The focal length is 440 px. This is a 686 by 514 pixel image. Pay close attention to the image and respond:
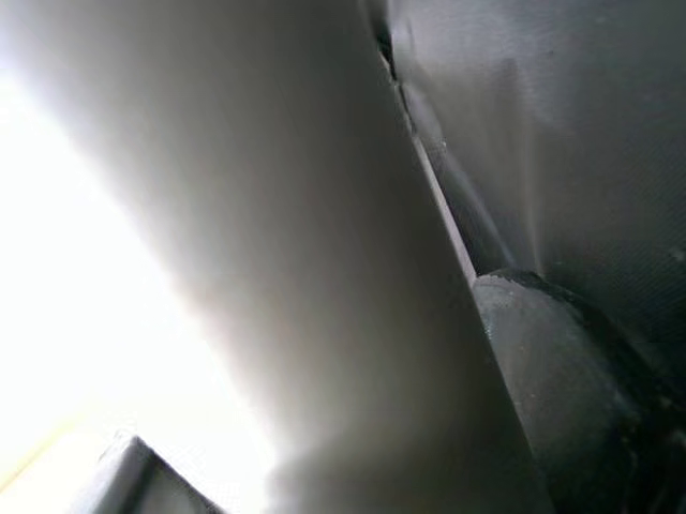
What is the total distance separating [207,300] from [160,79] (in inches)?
0.87

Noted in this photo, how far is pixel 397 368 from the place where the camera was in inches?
1.89

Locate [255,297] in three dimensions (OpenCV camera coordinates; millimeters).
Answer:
(-9, 5, 45)

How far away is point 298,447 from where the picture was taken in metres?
0.050

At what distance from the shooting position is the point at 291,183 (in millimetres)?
43

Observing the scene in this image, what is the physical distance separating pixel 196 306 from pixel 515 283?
6.2 centimetres

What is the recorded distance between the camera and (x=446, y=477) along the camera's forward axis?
0.052 meters

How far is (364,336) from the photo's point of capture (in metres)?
0.047

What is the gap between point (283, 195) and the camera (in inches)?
1.69

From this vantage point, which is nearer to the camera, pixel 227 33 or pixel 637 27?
pixel 227 33

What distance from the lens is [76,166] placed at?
0.043m

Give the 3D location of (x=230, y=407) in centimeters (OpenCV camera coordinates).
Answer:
(-1.3, 1.8, 5.0)

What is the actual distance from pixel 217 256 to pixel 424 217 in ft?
0.077

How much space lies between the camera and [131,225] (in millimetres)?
44

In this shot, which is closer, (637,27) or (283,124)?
(283,124)

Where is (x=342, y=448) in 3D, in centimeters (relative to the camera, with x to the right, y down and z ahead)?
(0.0, 2.3, 5.0)

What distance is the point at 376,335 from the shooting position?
47 millimetres

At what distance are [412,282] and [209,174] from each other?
0.079 ft

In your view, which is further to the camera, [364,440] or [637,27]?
[637,27]

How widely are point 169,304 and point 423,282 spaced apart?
0.091 ft

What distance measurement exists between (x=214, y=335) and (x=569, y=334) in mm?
56
